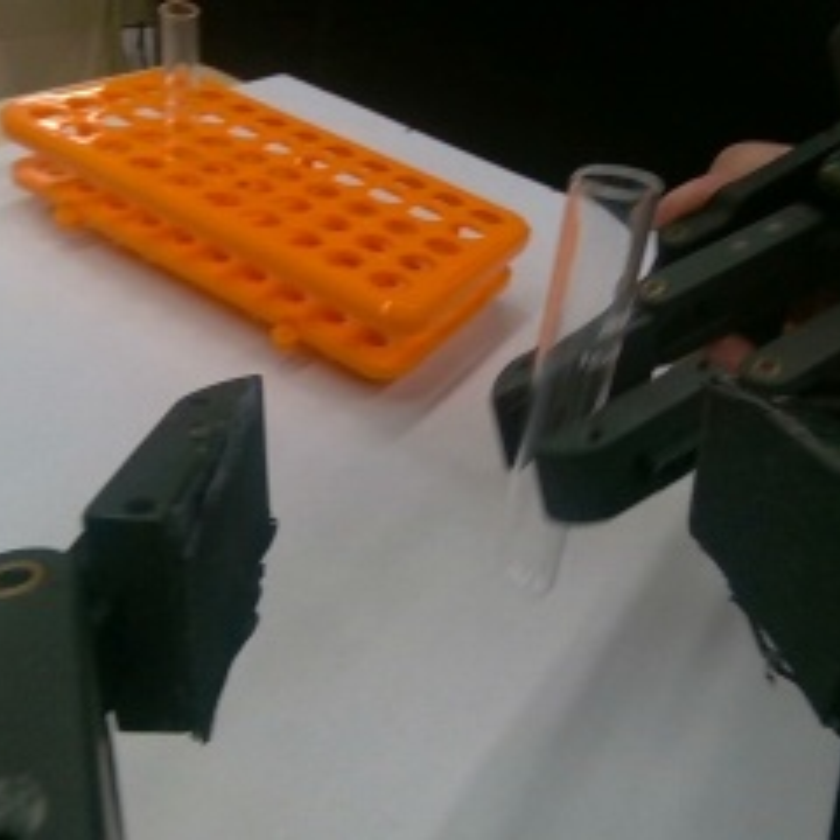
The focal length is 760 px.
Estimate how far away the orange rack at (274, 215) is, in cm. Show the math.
Real span ≈ 24.8 cm
Edges: (5, 108), (474, 312)
Apparent span = √((474 − 5)² + (312 − 108)²) = 511 px
Distance from the camera = focal length × real span ÷ apparent span = 760 × 24.8 ÷ 511 = 36.9 cm
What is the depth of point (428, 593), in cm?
25.9
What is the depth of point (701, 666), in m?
0.256
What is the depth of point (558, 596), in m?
0.267
